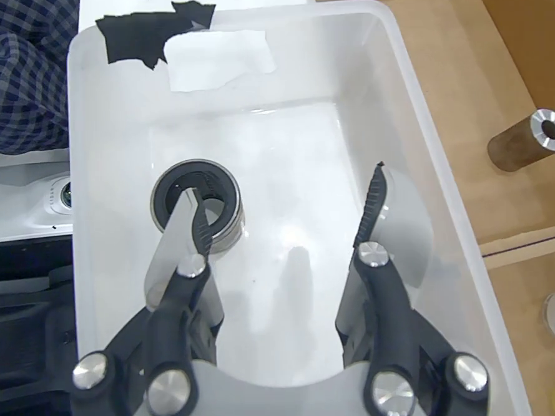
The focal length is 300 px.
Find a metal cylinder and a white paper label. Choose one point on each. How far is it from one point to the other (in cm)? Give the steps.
Metal cylinder: at (530, 140), depth ~ 23.0 cm
White paper label: at (216, 57), depth ~ 28.6 cm
Gap across the image ~ 28.0 cm
Depth gap = 28.6 - 23.0 = 5.6 cm
Distance = sqrt(gap across the image**2 + depth gap**2) = sqrt(28.0**2 + 5.6**2) = 28.6 cm
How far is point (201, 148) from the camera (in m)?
0.256
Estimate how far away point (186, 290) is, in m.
0.082
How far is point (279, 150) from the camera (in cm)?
26.3
